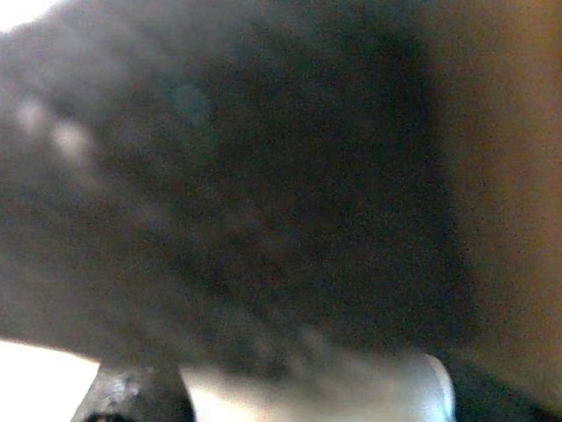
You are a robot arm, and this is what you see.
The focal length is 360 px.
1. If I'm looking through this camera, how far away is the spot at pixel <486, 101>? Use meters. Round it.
approximately 0.10 m
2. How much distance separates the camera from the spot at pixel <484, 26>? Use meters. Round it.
approximately 0.10 m
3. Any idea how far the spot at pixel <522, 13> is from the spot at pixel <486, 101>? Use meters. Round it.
approximately 0.02 m
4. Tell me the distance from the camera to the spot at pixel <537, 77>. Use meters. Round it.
approximately 0.09 m
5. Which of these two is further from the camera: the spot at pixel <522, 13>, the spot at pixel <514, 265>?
the spot at pixel <514, 265>
